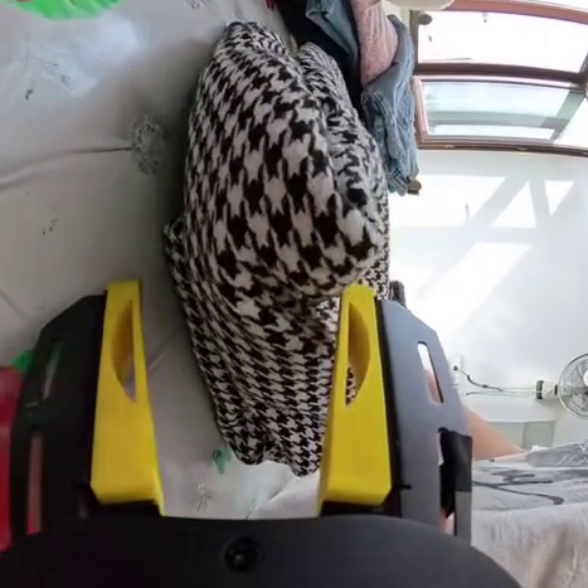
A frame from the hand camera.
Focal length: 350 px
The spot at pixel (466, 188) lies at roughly 2.139 metres from the camera.
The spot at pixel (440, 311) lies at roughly 2.168 metres from the camera.
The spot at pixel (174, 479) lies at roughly 0.182 metres from the camera.
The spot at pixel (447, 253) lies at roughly 2.176 metres from the camera.
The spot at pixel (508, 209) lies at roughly 2.048 metres from the camera.
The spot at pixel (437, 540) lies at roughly 0.051 metres from the camera.
